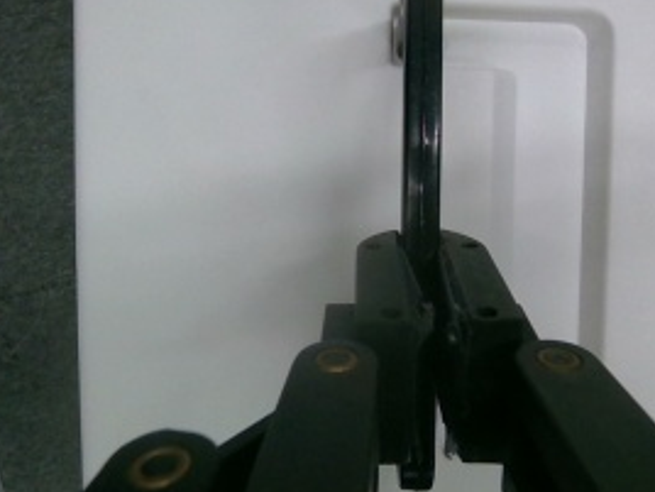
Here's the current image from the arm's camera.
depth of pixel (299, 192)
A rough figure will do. It's 187 mm away.
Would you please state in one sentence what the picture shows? The picture shows a dark mechanical gripper holding a thin black bar-like object in front of a plain white surface.
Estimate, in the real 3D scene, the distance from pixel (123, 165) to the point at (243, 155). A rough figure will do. It's about 40 mm.
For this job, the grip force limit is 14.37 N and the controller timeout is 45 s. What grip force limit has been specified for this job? 14.37 N
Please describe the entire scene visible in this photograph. A black robotic gripper with jointed fingers extends from the bottom of the view, its jaws closed around a slender black object that extends upward out of the frame. Behind it is a smooth white surface with a grooved or stepped outline on the right side. A strip of dark, textured material runs along the left edge.
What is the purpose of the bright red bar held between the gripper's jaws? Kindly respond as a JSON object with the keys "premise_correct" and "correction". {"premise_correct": false, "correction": "The bar between the jaws is black, not bright red, and its purpose cannot be determined from the photograph."}
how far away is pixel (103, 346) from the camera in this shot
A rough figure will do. Roughly 195 mm from the viewpoint.
